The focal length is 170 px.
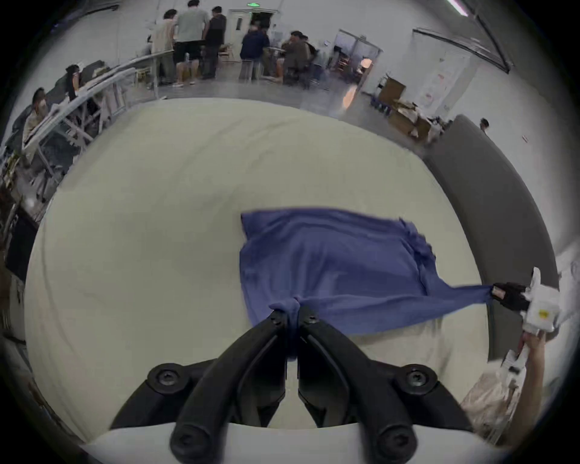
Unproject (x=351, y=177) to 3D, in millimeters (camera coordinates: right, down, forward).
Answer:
(199, -178, 517)

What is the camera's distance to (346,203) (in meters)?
0.450

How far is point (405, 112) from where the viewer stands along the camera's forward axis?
2818mm

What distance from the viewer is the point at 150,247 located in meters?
0.263

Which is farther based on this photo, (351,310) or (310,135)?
(310,135)

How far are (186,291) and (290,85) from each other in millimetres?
4032

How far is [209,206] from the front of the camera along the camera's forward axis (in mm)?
340

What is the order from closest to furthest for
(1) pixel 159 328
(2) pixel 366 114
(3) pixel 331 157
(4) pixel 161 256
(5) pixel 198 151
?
1. (1) pixel 159 328
2. (4) pixel 161 256
3. (5) pixel 198 151
4. (3) pixel 331 157
5. (2) pixel 366 114

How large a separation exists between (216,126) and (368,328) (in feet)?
2.379

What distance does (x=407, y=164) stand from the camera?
77.2 centimetres

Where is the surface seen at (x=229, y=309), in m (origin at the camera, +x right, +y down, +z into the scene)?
(-0.101, 0.128, 0.257)

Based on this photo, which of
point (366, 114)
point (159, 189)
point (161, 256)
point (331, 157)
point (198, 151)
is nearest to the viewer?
point (161, 256)

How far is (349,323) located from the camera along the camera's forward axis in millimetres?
234

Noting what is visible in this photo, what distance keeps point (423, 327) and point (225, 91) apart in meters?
3.193

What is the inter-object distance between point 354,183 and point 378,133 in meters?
2.866

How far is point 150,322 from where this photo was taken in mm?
203

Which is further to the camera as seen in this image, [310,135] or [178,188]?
[310,135]

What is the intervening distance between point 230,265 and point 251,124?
528 millimetres

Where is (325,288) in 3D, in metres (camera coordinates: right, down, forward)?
(0.055, 0.087, 0.254)

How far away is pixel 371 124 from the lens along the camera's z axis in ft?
8.740

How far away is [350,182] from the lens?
0.504 m

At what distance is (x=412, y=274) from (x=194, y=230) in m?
0.479

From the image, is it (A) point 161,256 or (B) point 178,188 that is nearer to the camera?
(A) point 161,256
